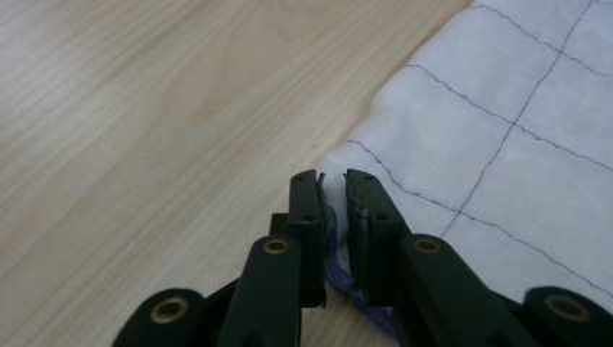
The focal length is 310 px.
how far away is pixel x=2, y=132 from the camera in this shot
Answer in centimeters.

13.4cm.

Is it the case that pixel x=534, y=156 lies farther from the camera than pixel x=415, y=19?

No.

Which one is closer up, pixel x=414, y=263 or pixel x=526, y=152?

Pixel x=414, y=263.

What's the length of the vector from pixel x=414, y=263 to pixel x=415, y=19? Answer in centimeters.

14.2cm.

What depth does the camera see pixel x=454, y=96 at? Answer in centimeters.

13.7cm.

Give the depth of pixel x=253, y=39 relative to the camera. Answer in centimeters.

15.5cm.

